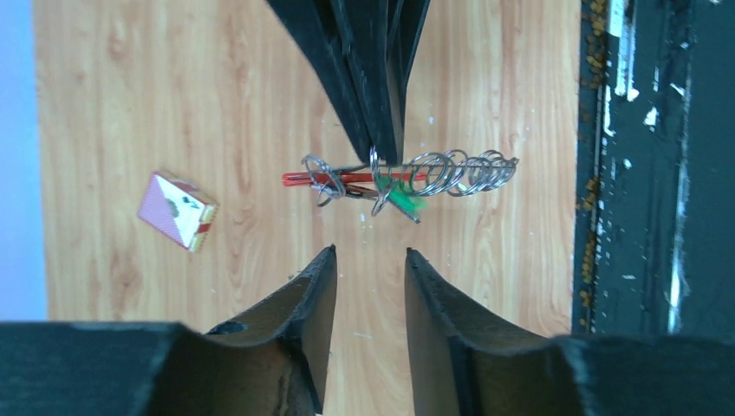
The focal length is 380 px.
range to point 497,63 - 366 mm
closest to lens, point 306,333 or point 207,261 - Point 306,333
point 342,290 distance from lens - 424 mm
